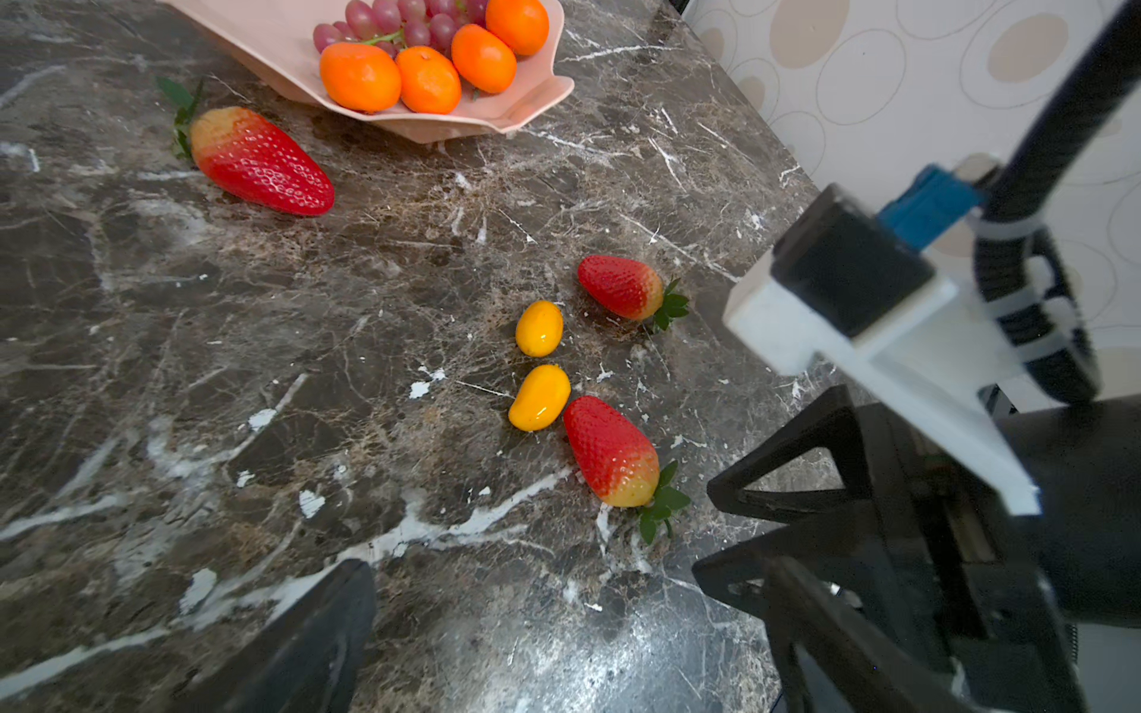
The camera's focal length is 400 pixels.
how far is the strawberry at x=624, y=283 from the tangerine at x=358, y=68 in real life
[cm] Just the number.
19.3
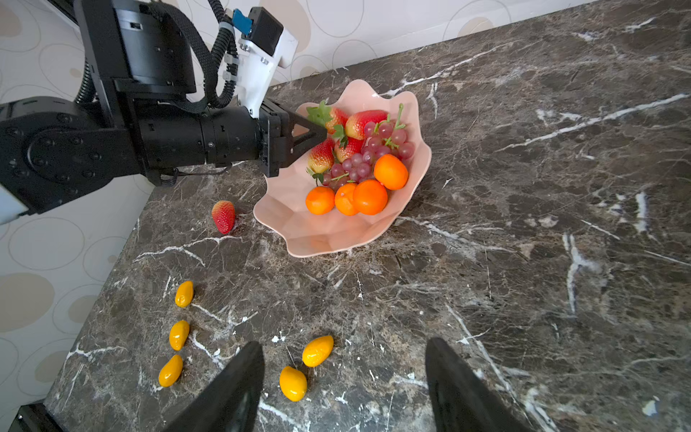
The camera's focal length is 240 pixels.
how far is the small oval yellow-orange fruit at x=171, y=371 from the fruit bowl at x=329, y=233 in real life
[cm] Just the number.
29.9
